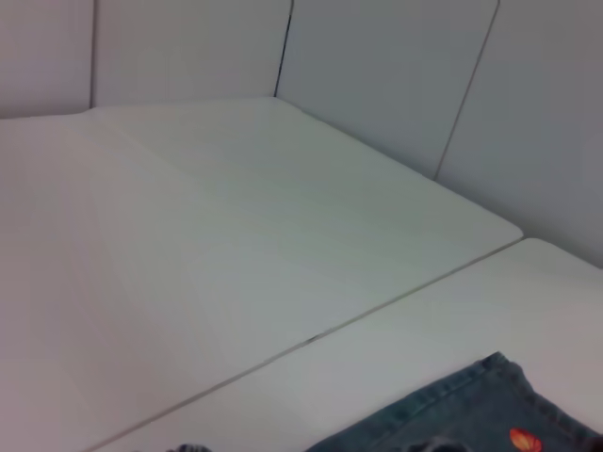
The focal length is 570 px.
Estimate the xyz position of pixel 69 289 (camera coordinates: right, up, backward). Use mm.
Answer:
(-210, -57, -539)

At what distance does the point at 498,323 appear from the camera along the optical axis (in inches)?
24.88

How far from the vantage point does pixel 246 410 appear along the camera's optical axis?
1.494 feet

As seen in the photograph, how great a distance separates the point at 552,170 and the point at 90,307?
2.178 feet

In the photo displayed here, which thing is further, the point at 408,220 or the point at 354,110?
the point at 354,110

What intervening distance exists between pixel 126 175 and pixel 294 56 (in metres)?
0.50

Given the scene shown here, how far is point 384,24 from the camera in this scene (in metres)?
0.97

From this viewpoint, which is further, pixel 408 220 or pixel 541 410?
pixel 408 220

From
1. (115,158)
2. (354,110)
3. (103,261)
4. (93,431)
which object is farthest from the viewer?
(354,110)

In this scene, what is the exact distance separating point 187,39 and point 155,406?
710mm

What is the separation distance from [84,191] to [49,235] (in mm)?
108

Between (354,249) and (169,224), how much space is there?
0.743 ft

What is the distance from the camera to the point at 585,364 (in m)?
0.60

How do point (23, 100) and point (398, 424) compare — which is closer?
point (398, 424)

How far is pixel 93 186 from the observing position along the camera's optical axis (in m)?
0.71

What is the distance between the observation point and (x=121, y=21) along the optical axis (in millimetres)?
883

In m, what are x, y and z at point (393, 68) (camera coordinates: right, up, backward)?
(0.167, 0.274, -0.982)

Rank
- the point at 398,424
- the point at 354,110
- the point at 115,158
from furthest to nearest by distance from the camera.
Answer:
the point at 354,110
the point at 115,158
the point at 398,424

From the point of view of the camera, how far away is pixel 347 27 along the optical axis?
1025mm

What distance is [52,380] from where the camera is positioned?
44.3 cm

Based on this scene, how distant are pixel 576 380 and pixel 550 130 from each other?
1.316 feet

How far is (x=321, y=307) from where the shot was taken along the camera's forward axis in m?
0.59

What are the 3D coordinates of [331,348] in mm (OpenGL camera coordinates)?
(34, -113, -539)
